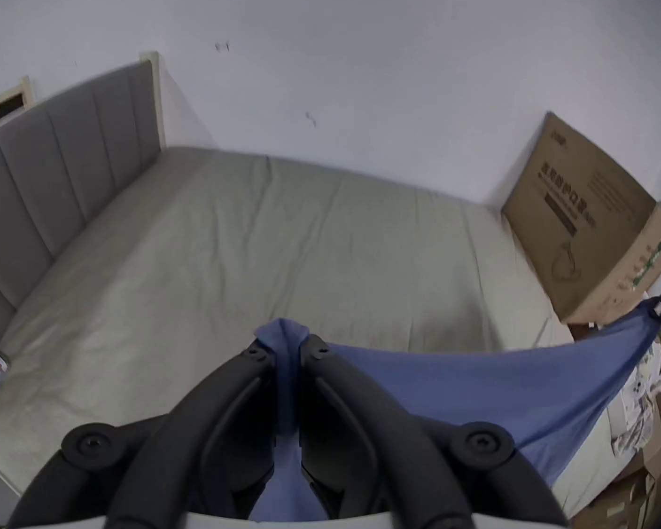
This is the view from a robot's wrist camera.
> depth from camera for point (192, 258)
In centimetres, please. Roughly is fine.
Roughly 55 cm
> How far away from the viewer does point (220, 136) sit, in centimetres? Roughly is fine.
Roughly 87 cm
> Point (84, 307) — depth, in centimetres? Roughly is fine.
Roughly 39 cm
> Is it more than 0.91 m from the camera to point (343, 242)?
No
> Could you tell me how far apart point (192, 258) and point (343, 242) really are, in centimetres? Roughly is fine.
Roughly 37 cm
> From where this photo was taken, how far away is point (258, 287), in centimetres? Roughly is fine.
Roughly 54 cm
